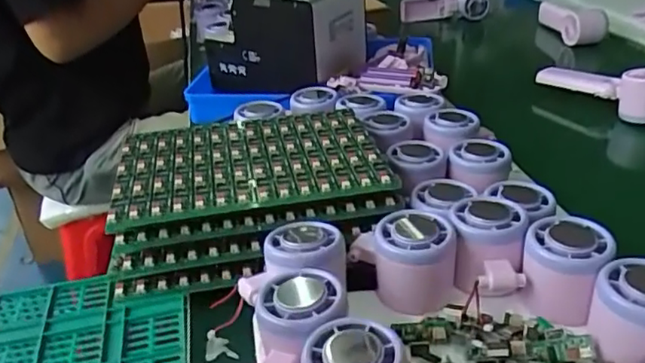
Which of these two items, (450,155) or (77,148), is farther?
(77,148)

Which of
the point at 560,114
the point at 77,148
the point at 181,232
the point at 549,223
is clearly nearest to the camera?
the point at 549,223

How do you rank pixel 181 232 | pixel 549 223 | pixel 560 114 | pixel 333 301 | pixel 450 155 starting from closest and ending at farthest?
pixel 333 301
pixel 549 223
pixel 181 232
pixel 450 155
pixel 560 114

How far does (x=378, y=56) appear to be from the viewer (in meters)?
0.816

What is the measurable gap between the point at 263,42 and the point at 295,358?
47.2 cm

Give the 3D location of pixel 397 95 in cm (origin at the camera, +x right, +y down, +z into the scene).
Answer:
(8.5, -9.7, 67.3)

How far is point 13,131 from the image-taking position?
101.7 centimetres

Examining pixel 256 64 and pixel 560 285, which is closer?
pixel 560 285

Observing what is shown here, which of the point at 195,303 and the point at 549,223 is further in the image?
the point at 195,303

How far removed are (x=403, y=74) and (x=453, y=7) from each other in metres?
0.466

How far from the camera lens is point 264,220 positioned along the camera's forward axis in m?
0.460

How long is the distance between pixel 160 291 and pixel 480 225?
0.242 meters

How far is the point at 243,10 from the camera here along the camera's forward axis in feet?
2.387

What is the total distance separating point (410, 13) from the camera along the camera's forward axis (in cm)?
115.3

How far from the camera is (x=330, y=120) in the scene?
564mm

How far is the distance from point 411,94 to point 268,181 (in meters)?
0.265

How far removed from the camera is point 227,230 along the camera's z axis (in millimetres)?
453

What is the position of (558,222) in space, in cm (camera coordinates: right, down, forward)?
(16.1, 2.8, 40.6)

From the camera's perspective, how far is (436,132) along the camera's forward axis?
23.55 inches

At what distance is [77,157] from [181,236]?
0.640 metres

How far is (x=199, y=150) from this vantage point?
52.3 cm

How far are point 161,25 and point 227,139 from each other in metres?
1.109

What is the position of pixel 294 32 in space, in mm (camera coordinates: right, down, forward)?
(-32, -175, 702)
